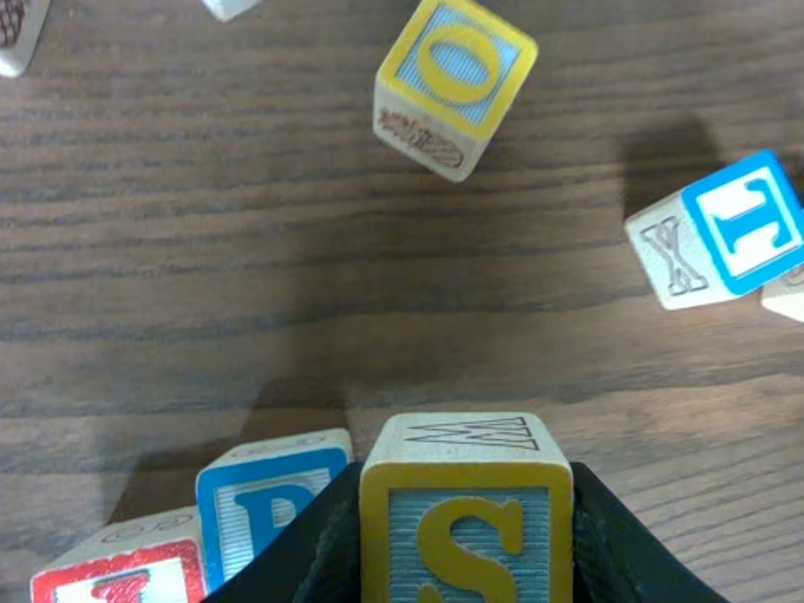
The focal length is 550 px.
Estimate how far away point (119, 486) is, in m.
0.131
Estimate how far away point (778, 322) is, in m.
0.169
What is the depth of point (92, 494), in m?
0.129
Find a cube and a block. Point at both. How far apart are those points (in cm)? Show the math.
Cube: pixel (721, 237), depth ≈ 13.4 cm
Block: pixel (464, 486), depth ≈ 7.6 cm
Gap in the image plane ≈ 7.6 cm
Depth gap = 13.4 − 7.6 = 5.8 cm
Total distance = √(gap in the image plane² + depth gap²) = √(7.6² + 5.8²) = 9.6 cm
